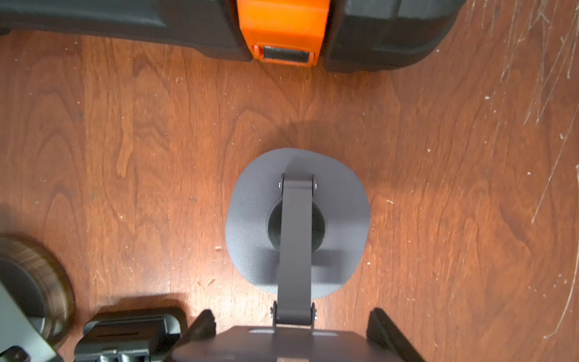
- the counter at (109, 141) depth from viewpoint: 0.166 m
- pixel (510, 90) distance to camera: 0.157 m
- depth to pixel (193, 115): 0.162 m
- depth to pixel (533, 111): 0.158 m
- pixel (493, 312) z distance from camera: 0.170 m
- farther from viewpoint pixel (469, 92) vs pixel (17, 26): pixel (469, 92)
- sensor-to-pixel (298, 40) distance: 0.105 m
